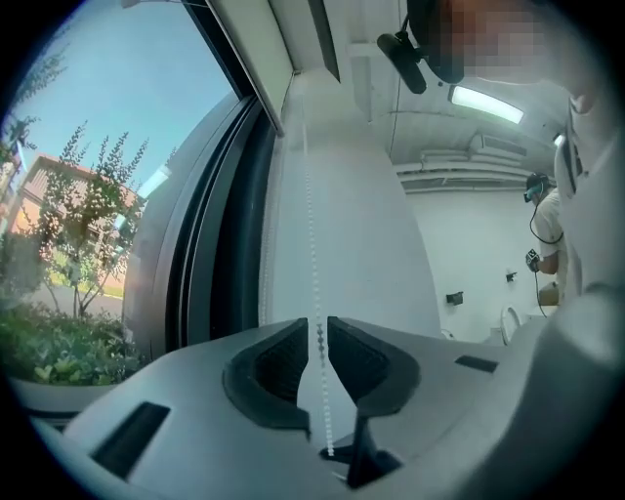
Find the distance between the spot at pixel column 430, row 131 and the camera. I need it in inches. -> 45.4 inches
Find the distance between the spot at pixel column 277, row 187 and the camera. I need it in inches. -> 9.8 inches
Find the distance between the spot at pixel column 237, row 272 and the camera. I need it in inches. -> 6.8 inches
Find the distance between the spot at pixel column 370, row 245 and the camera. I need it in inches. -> 7.0 inches
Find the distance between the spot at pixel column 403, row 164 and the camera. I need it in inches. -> 53.2 inches
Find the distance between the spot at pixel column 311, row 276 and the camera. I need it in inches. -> 7.2 inches
